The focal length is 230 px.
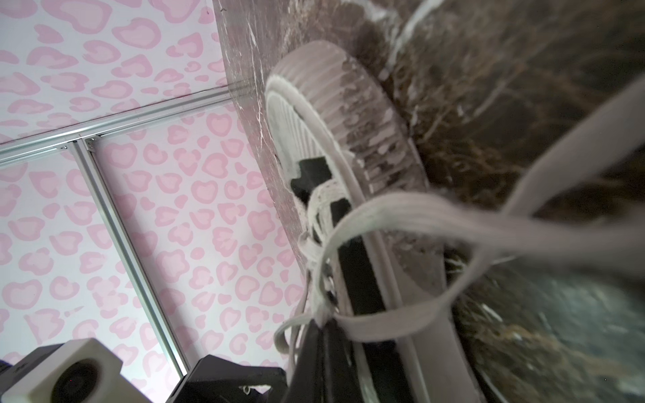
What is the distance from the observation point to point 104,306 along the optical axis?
1.938 ft

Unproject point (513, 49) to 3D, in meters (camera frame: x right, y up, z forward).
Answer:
(0.044, 0.033, 0.051)

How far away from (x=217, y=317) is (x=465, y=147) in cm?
77.5

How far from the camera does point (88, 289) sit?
58.2 cm

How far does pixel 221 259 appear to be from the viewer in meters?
0.681

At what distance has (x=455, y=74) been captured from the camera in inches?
2.55

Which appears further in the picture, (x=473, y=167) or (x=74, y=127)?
(x=74, y=127)

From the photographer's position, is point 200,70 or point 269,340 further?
point 269,340

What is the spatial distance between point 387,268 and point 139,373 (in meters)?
0.848

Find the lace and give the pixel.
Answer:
(401, 209)

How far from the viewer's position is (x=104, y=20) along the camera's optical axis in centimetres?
36.4

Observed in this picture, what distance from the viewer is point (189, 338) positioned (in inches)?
25.55

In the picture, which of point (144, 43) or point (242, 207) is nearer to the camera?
point (144, 43)

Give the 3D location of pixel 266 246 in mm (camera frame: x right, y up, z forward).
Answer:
(-175, -131, 719)

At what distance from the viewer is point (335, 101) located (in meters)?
0.080

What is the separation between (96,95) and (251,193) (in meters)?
0.402

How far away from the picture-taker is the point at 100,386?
131 millimetres

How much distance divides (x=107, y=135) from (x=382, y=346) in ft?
2.669
